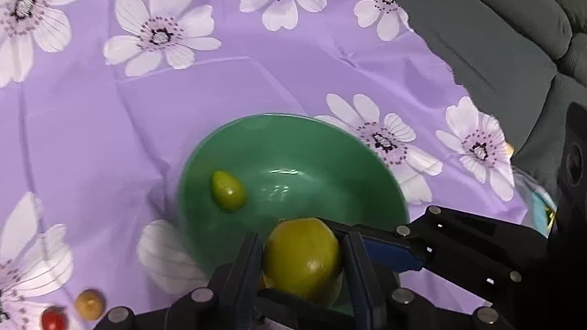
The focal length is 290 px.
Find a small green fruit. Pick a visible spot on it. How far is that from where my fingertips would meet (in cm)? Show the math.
Where the fingertips would meet: pixel (306, 244), depth: about 13.1 cm
Small green fruit: pixel (227, 190), depth: about 27.6 cm
Forward = object depth - fingertip depth = 27.6 - 13.1 = 14.5 cm
Right of the fingertips: about -7.8 cm
Down from the fingertips: about -1.4 cm
Distance = sqrt(forward^2 + right^2 + down^2) = sqrt(14.5^2 + (-7.8)^2 + (-1.4)^2) = 16.5 cm
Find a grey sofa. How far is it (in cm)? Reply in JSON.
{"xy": [516, 28], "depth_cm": 59.1}
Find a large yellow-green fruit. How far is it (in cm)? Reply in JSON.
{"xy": [301, 266], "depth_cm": 10.5}
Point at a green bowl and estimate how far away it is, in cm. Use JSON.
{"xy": [306, 145], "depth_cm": 32.1}
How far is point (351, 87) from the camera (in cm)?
56.8
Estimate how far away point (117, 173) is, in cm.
26.7
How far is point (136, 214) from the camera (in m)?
0.228
